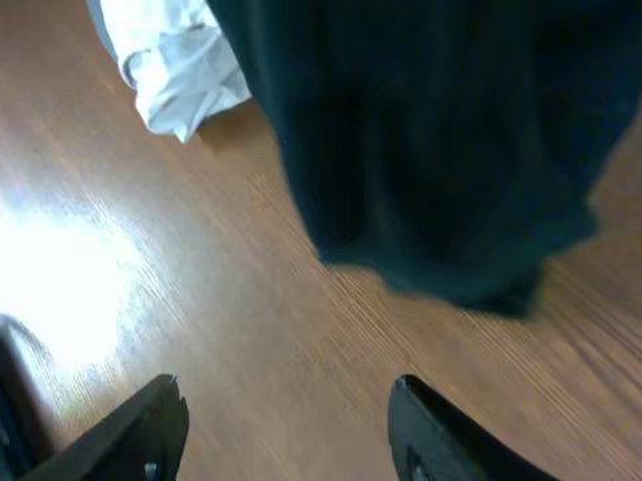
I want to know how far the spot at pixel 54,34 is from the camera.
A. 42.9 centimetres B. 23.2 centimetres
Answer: A. 42.9 centimetres
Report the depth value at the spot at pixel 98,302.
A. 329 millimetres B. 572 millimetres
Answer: A. 329 millimetres
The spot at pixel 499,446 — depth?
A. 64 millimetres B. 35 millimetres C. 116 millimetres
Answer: A. 64 millimetres
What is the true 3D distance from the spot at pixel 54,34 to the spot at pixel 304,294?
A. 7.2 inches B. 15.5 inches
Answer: B. 15.5 inches
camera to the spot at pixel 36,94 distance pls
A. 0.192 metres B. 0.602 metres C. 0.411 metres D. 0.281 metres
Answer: C. 0.411 metres
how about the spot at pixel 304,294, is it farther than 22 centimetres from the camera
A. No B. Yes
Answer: B. Yes
